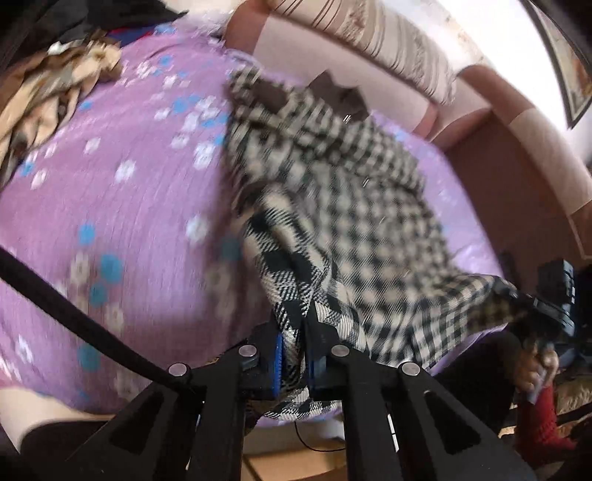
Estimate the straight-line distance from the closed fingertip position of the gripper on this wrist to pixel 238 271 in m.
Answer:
0.078

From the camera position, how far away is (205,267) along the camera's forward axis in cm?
18.0

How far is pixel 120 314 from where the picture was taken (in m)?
0.129

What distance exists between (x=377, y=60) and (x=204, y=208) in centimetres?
68.3

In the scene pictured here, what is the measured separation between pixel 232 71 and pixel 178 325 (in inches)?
19.79

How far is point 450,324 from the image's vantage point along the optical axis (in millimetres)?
242

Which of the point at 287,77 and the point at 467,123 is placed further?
the point at 467,123

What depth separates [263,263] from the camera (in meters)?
0.124

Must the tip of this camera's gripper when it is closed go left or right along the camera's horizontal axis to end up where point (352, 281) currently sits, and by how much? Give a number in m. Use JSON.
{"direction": "right", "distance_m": 0.058}

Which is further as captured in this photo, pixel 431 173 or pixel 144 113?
pixel 431 173

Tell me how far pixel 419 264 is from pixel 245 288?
251 mm

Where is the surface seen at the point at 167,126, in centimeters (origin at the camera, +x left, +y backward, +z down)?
(16.6, -23.2, -15.6)

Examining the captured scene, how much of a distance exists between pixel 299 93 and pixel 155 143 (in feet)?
0.773

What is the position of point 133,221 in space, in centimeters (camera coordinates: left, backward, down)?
(14.3, -16.4, -2.2)

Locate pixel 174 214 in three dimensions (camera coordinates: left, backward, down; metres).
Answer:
(0.110, -0.187, -0.029)

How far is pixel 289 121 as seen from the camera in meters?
0.284

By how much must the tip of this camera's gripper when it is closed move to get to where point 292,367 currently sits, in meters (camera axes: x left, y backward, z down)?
(0.001, 0.033, 0.023)

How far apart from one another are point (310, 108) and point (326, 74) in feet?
0.839

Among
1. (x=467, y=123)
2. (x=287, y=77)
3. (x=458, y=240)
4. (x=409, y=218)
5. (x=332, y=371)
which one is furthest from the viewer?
(x=467, y=123)

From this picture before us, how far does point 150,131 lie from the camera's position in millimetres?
216

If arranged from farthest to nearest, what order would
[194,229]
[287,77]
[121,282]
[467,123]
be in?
[467,123] → [287,77] → [194,229] → [121,282]

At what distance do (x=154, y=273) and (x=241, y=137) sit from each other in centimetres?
19.7

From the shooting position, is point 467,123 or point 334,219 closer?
point 334,219

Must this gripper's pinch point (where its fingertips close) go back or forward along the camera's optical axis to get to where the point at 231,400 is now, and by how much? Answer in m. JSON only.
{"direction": "back", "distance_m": 0.074}

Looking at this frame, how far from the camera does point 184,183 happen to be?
20.7 cm

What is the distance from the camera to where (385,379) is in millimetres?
70

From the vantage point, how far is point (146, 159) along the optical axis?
19.9 centimetres
